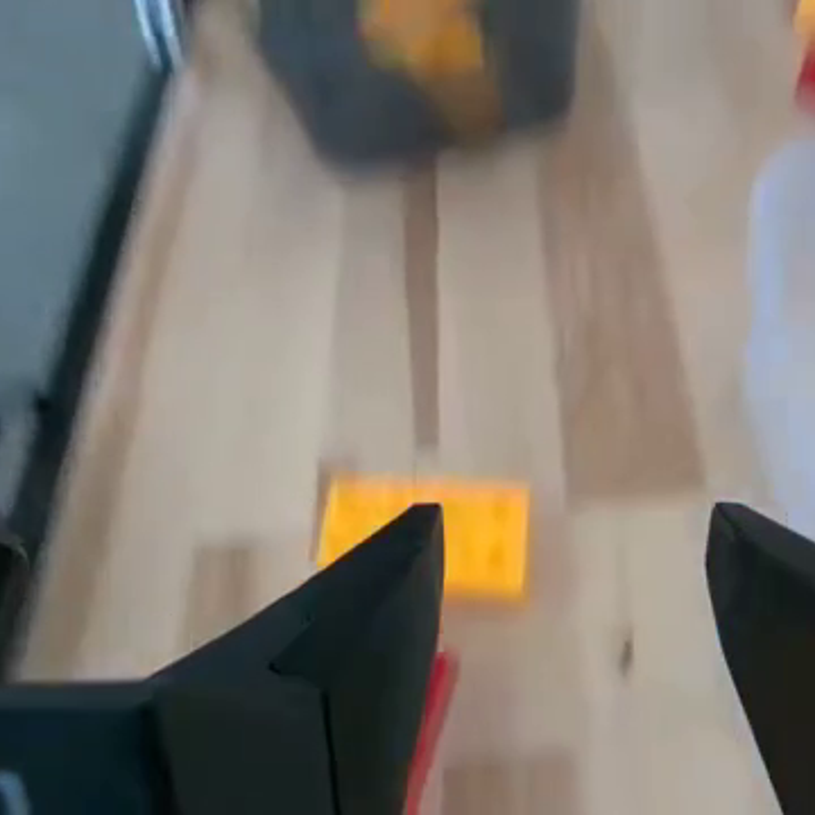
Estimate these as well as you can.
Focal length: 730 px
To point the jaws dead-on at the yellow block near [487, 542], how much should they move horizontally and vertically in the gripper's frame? Left by 0.016 m, then down by 0.057 m
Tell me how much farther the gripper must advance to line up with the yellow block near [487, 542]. 0.095 m
